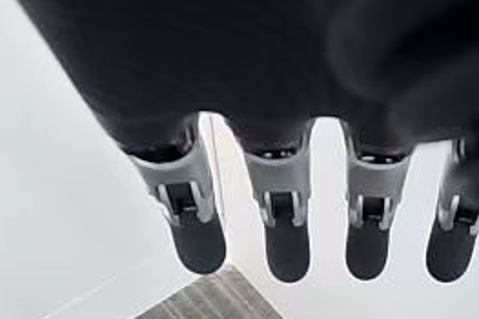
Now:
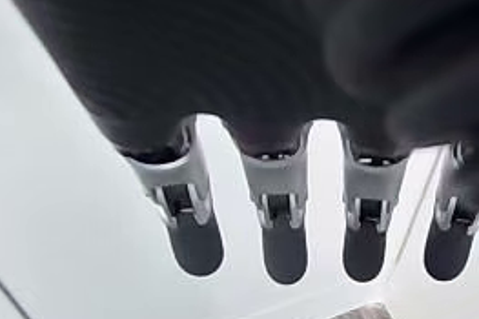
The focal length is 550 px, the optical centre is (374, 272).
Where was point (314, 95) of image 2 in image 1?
on the gripper
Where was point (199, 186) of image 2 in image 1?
on the gripper
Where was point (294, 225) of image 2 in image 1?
on the gripper
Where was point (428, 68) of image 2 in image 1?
on the gripper
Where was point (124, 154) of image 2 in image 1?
on the gripper
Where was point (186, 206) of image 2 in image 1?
on the gripper
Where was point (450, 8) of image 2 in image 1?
on the gripper
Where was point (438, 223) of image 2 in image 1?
on the gripper
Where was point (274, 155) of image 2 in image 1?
on the gripper
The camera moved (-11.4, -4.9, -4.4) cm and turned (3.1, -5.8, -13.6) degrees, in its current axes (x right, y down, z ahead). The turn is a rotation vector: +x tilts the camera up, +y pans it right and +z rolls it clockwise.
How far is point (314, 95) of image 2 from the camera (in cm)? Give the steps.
Match in image 1: it moves with the camera, so can't triangulate
Estimated depth: about 8.3 cm
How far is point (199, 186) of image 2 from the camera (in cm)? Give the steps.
Match in image 1: it moves with the camera, so can't triangulate
Estimated depth: about 12.2 cm
